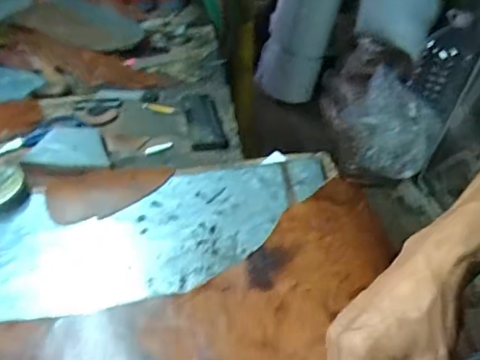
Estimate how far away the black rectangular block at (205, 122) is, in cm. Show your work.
Edge pixels: (198, 94), (211, 150)
Physical size ≈ 9.3 cm
Size in pixels = √((211 − 198)² + (150 − 94)²) = 57 px
Focal length ≈ 470 px
Depth = focal length × physical size ÷ size in pixels = 470 × 9.3 ÷ 57 = 76.7 cm
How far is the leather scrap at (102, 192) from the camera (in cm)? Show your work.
Edge pixels: (45, 194), (173, 173)
Physical size ≈ 17.5 cm
Size in pixels = √((173 − 45)² + (194 − 173)²) = 130 px
Depth = focal length × physical size ÷ size in pixels = 470 × 17.5 ÷ 130 = 63.3 cm
